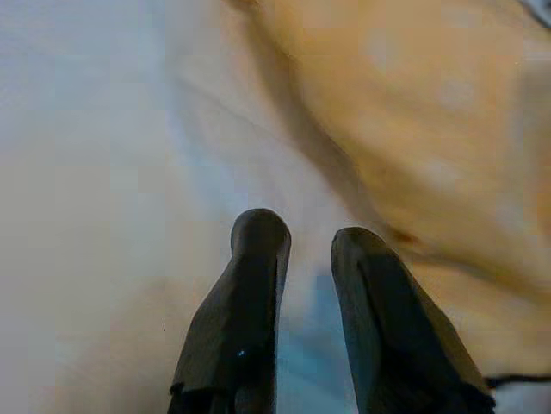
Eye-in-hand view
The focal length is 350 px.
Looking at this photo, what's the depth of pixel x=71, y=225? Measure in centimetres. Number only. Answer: 11.7
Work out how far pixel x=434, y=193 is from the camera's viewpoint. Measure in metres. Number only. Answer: 0.116
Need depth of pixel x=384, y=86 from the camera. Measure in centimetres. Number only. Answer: 11.4
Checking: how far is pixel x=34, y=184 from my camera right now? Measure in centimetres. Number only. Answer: 12.2
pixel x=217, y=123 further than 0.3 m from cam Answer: no
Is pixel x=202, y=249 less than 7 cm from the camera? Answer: no
